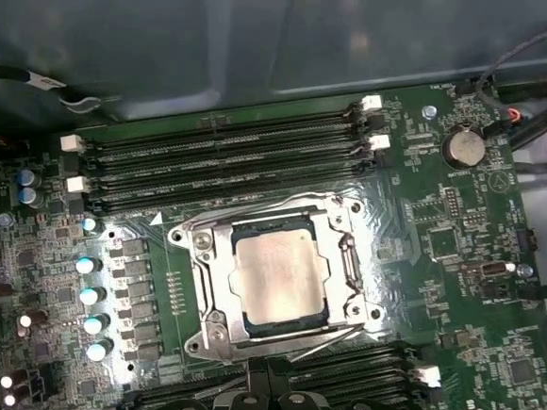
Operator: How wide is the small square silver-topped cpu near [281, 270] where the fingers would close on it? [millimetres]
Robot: 48 millimetres
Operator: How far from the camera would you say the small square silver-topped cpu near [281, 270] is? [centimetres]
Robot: 18.4 centimetres
